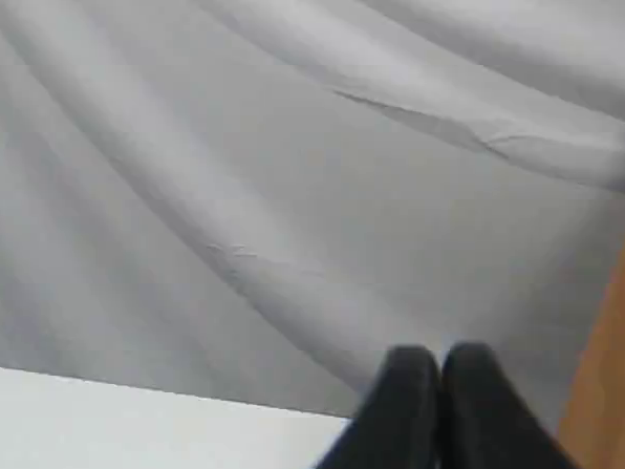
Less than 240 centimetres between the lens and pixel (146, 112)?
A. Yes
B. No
A.
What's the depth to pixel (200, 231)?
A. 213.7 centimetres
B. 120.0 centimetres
B.
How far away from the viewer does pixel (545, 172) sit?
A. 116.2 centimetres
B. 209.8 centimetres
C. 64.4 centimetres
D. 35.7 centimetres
A.
